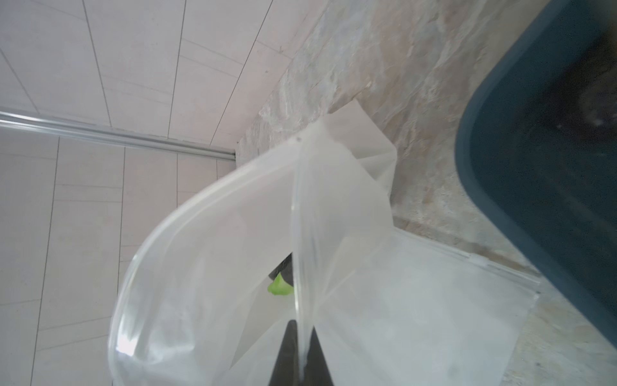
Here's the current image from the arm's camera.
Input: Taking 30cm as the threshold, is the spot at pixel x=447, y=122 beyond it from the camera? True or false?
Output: false
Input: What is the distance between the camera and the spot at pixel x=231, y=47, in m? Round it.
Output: 0.42m
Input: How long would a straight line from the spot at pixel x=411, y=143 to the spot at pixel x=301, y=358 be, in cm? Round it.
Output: 23cm
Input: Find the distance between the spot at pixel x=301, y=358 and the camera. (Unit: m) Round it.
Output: 0.07m
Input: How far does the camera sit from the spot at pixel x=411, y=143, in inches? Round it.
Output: 9in
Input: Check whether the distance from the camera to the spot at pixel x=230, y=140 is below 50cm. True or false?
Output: false
